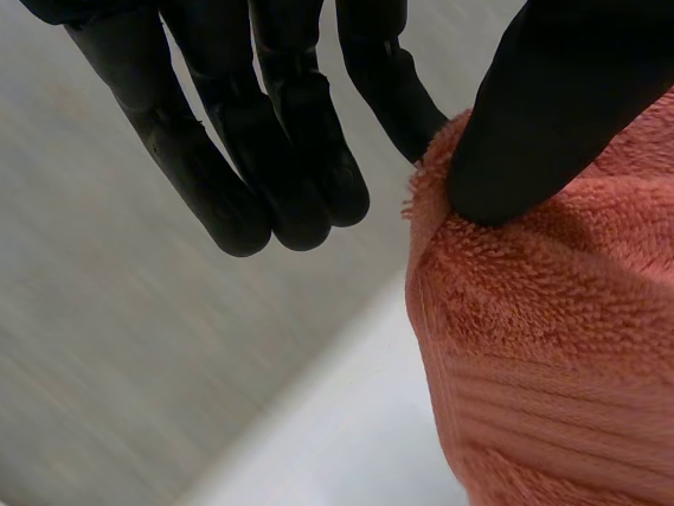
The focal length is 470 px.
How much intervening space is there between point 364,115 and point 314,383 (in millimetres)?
339

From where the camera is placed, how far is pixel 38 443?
0.485 metres

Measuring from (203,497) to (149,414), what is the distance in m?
0.118

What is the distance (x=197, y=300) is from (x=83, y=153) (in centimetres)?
19.1

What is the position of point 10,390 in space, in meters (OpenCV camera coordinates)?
(-0.328, 0.138, 0.474)

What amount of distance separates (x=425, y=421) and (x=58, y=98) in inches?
18.35

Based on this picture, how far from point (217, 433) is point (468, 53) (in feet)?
1.937

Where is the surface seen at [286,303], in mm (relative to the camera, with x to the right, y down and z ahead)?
(-61, 61, 564)

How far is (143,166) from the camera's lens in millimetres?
500

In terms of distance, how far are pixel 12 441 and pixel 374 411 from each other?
0.368 m

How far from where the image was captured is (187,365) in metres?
0.529

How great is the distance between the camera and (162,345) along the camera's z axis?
519 millimetres

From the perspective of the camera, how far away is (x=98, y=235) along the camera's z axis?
0.491 metres

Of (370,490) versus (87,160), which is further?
(87,160)

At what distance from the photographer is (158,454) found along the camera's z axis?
0.524 metres

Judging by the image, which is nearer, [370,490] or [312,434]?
[370,490]

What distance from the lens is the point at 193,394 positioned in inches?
21.00

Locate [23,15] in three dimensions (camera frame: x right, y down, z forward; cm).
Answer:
(-30.2, -22.8, 45.6)

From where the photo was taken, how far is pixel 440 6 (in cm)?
61.3

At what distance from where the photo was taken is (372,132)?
0.589 metres
